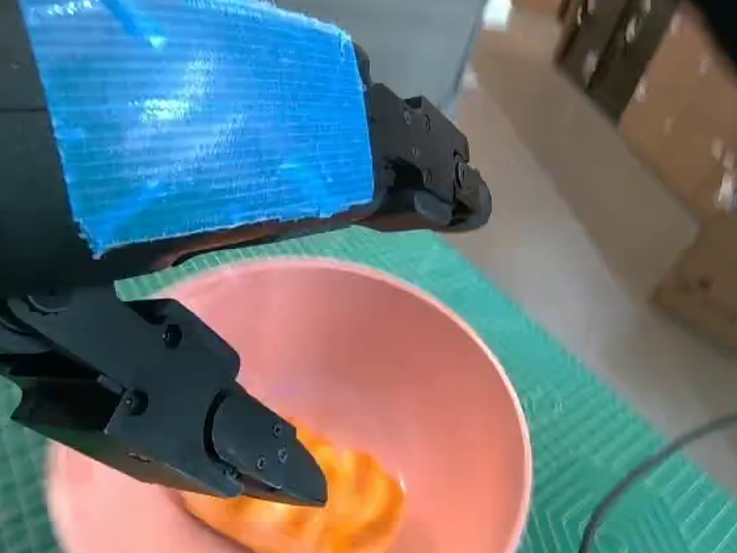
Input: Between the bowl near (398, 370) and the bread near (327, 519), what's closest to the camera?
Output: the bread
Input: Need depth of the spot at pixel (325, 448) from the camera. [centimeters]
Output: 25.1 cm
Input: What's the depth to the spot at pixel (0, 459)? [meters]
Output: 0.271 m
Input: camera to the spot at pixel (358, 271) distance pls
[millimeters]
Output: 296 mm
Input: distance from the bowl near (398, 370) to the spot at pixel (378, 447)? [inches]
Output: 1.8 in
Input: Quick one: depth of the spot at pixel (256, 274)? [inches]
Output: 11.0 in
